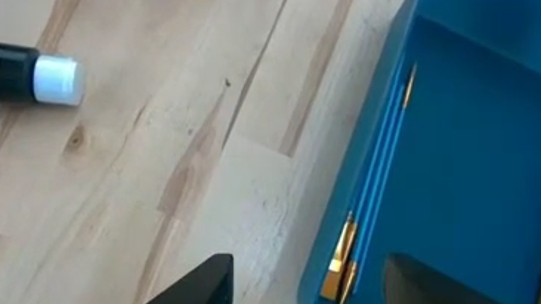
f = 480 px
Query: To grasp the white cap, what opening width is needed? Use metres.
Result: 0.025 m.
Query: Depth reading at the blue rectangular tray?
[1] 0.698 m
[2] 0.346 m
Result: 2
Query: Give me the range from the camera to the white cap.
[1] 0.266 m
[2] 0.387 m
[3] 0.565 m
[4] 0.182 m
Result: 1
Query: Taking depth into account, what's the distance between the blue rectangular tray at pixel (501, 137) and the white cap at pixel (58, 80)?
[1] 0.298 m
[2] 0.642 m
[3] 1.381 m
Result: 1
